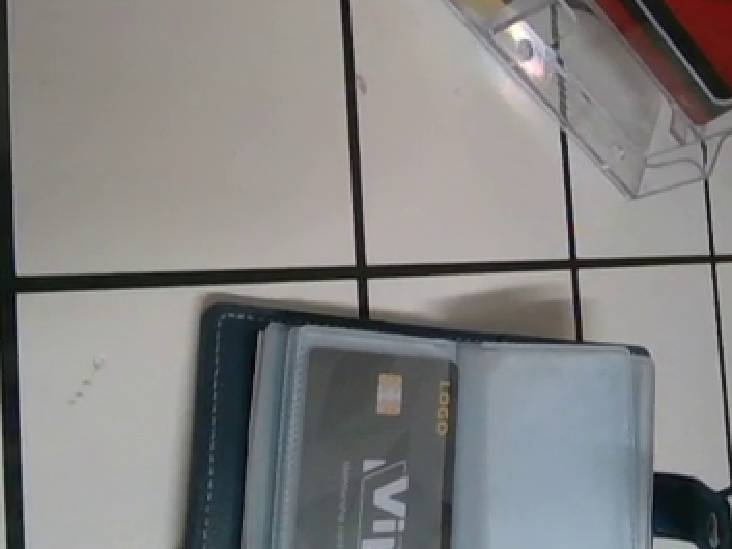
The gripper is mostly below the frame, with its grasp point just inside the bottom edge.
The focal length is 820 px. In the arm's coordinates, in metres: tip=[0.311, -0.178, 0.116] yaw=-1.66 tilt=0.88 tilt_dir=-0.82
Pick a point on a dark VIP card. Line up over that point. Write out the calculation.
Dark VIP card: pixel (366, 521)
Where the gripper would land: (31, 457)
Error right in the image: about 0.084 m
Error up in the image: about -0.021 m
Image right, in the arm's axes = (cos(yaw), sin(yaw)) = (cos(-1.66), sin(-1.66)) = (-0.089, -0.996)
Image up, in the arm's axes = (-sin(yaw), cos(yaw)) = (0.996, -0.089)
Move = error right * image right + error up * image up = 0.084 * (-0.089, -0.996) + (-0.021) * (0.996, -0.089) = (-0.028, -0.082) m
New position = tip + move = (0.311, -0.178) + (-0.028, -0.082) = (0.283, -0.260) m
Distance to move = sqrt((-0.028)^2 + (-0.082)^2) = 0.087 m
Lined up to begin with (within 0.02 m)? 0.087 >= 0.02, so no
